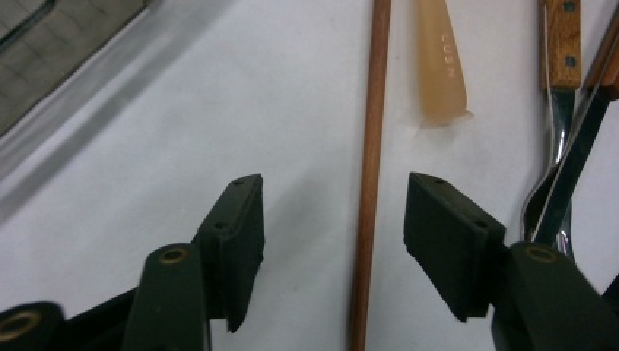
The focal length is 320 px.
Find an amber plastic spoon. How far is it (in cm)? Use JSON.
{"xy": [440, 66], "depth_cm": 13.3}
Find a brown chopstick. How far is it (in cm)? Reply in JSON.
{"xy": [370, 176], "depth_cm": 14.0}
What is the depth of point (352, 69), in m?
0.145
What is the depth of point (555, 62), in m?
0.142
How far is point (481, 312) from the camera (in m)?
0.072
